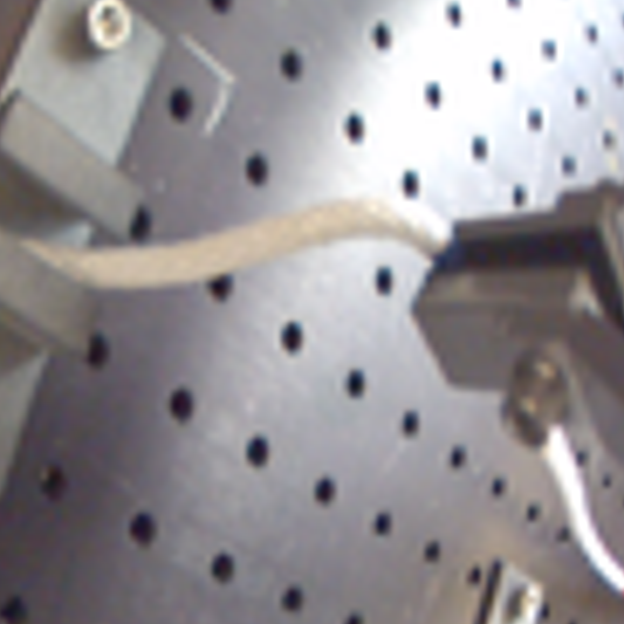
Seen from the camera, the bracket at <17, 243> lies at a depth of 0.112 m.
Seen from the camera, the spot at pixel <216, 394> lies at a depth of 0.165 m.
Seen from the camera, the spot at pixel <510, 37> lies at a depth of 0.227 m.
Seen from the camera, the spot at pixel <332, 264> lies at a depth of 0.184 m.
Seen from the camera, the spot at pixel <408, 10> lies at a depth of 0.199 m.
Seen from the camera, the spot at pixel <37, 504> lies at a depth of 0.140 m.
